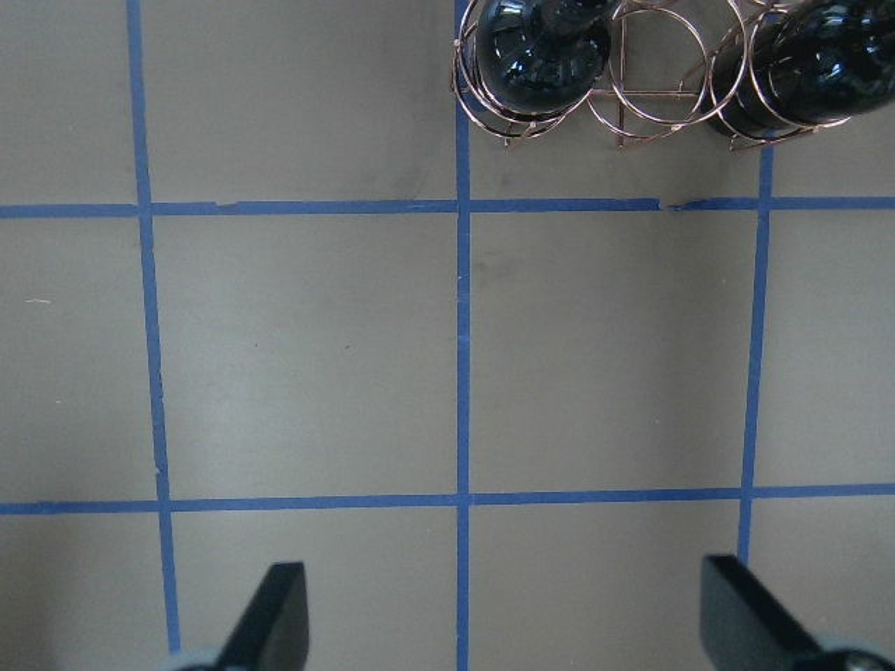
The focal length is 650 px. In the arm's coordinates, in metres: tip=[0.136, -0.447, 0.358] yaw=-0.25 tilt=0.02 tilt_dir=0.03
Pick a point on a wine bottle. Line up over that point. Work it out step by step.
Wine bottle: pixel (541, 49)
Spot straight below the gripper: (457, 368)
Gap right in the image ≈ 0.038 m
Gap up in the image ≈ 0.183 m
Image right, in the arm's axes = (cos(yaw), sin(yaw)) = (cos(-0.25), sin(-0.25)) = (0.969, -0.247)
Image up, in the arm's axes = (-sin(yaw), cos(yaw)) = (0.247, 0.969)
Move = gap right · image right + gap up · image up = 0.038 · (0.969, -0.247) + 0.183 · (0.247, 0.969) = (0.082, 0.168) m
New position = tip + move = (0.136, -0.447) + (0.082, 0.168) = (0.218, -0.279) m
Distance to move = √(0.082² + 0.168²) = 0.187 m
Lined up before moving (within 0.02 m)? 0.187 ≥ 0.02, so no
